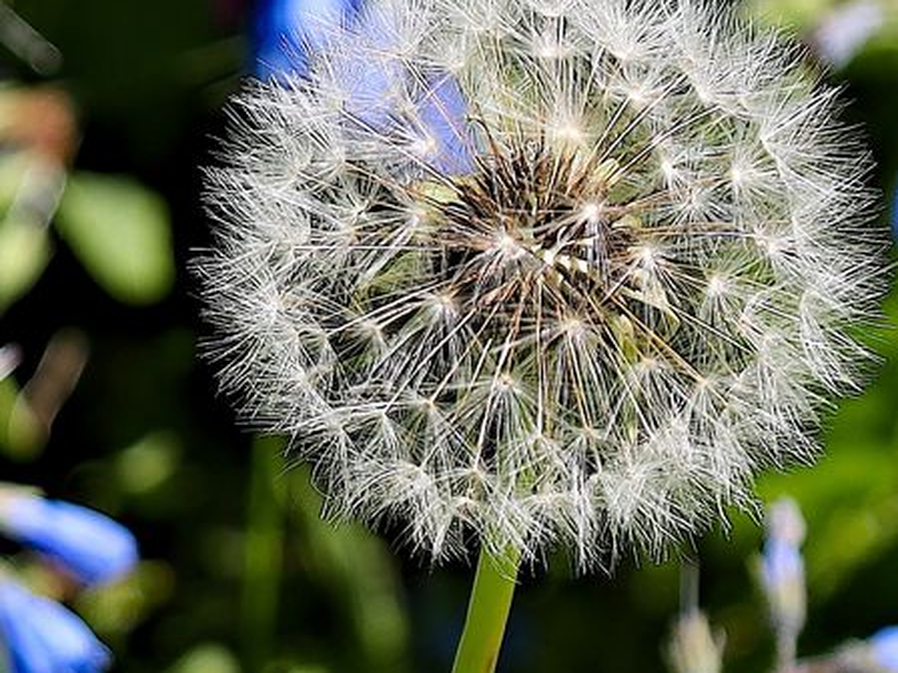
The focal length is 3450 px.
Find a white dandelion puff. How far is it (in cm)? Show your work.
Position in the image: (542, 253)
Opposite edges: (207, 281), (868, 225)
Span in pixels = sqrt((868 - 207)^2 + (281 - 225)^2) = 663 px
Actual span ≈ 5.1 cm
Depth = focal length * actual span / span in pixels = 3450 * 5.1 / 663 = 26.5 cm
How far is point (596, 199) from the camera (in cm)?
26.0
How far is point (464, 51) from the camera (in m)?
0.27
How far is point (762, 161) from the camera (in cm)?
27.2
